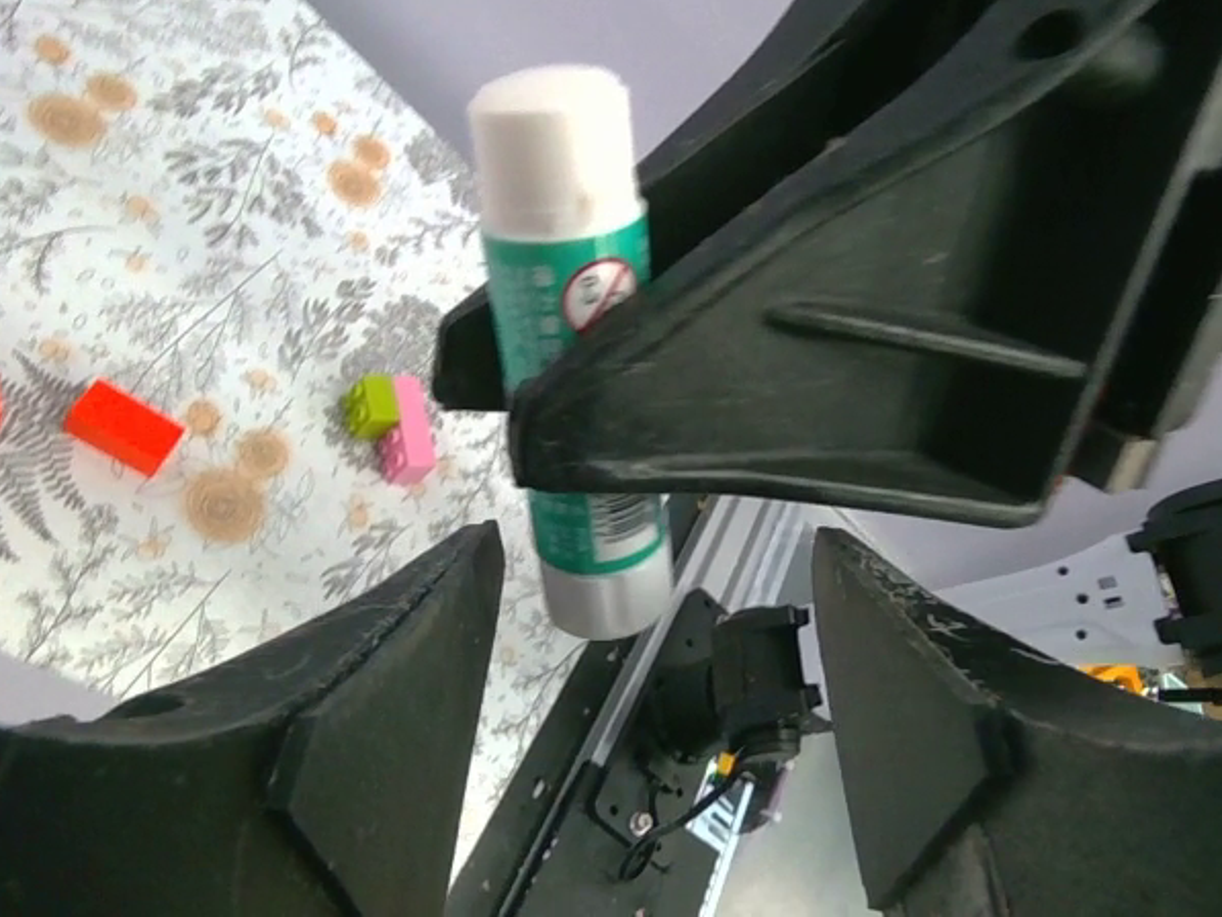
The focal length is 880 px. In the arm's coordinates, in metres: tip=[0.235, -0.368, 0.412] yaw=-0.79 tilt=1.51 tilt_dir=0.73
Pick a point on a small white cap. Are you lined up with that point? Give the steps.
Small white cap: pixel (549, 117)
Spot straight below the gripper: (652, 545)
Offset right in the picture ≈ -0.056 m
Offset up in the picture ≈ 0.009 m
Picture right, in the arm's axes = (cos(yaw), sin(yaw)) = (cos(-0.79), sin(-0.79)) = (0.704, -0.710)
Picture up, in the arm's axes = (-sin(yaw), cos(yaw)) = (0.710, 0.704)
Move = offset right × picture right + offset up × picture up = -0.056 × (0.704, -0.710) + 0.009 × (0.710, 0.704) = (-0.033, 0.046) m
Goal = tip + move = (0.235, -0.368) + (-0.033, 0.046) = (0.202, -0.322) m
Length of the move = √((-0.033)² + 0.046²) = 0.057 m
Lined up (within 0.02 m)? 0.057 ≥ 0.02, so no
